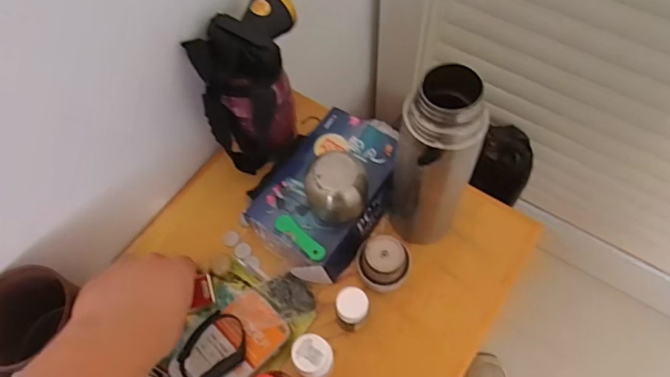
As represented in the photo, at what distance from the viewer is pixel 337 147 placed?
1.690 feet

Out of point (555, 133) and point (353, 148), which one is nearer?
point (353, 148)

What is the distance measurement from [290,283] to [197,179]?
181mm

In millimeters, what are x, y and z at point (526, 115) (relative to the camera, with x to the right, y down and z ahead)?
(327, -124, 806)

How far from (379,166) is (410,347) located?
18.4 cm

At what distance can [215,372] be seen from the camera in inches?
16.91

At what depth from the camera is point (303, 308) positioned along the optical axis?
46.8 centimetres

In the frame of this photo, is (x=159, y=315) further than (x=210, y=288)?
No

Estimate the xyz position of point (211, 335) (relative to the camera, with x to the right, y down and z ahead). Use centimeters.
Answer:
(-11.9, 14.1, 45.3)

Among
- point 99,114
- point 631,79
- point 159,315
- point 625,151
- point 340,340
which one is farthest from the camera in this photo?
point 625,151

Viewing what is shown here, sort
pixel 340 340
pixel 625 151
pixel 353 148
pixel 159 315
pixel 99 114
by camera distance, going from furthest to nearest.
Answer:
1. pixel 625 151
2. pixel 353 148
3. pixel 340 340
4. pixel 99 114
5. pixel 159 315

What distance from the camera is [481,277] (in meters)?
0.49

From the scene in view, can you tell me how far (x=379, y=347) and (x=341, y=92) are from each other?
503 mm

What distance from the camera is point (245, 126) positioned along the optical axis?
49.1 cm

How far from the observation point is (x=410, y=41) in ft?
2.39

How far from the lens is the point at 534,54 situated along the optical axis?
2.409 feet

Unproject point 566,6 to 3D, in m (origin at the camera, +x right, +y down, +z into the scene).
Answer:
(0.331, -0.261, 0.677)

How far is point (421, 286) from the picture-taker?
483mm

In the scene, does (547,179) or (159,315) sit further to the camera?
(547,179)

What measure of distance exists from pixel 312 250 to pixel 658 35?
0.55m

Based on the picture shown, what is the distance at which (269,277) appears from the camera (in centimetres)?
49.0

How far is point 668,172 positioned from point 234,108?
70.3 cm

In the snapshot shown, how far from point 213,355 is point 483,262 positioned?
288mm
